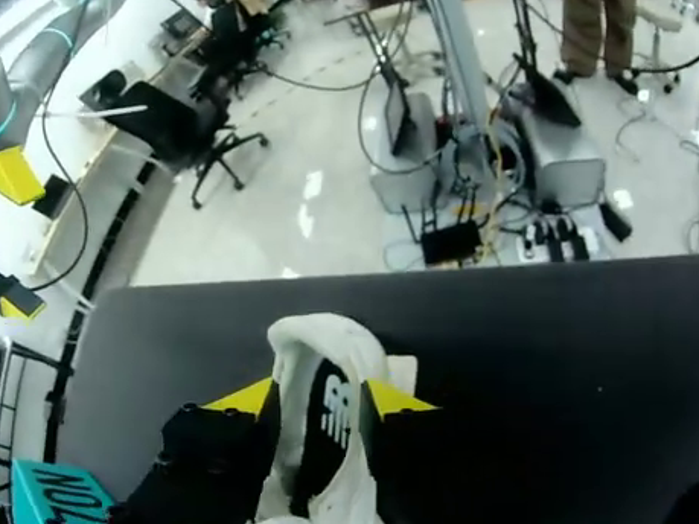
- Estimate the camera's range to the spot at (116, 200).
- 2430 millimeters
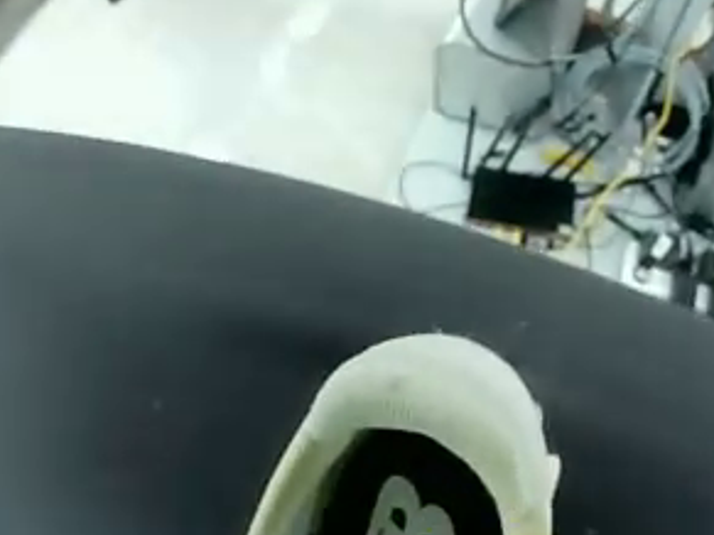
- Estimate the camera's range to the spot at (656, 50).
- 743 millimeters
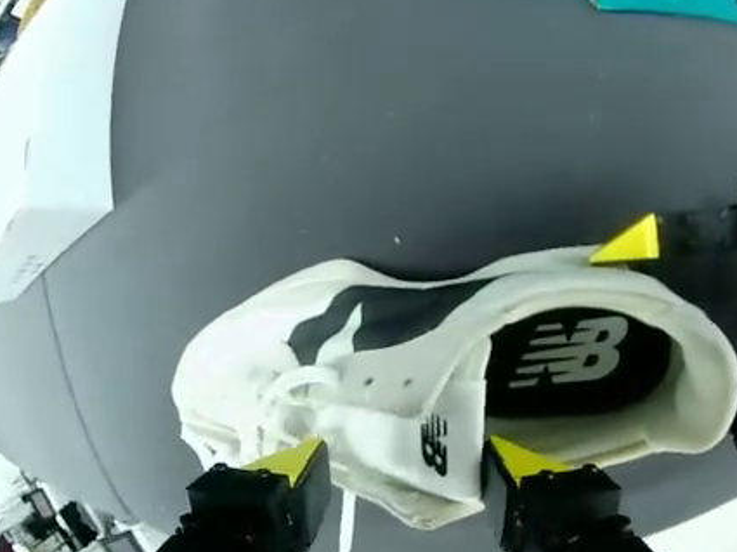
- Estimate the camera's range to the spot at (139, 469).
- 314 millimeters
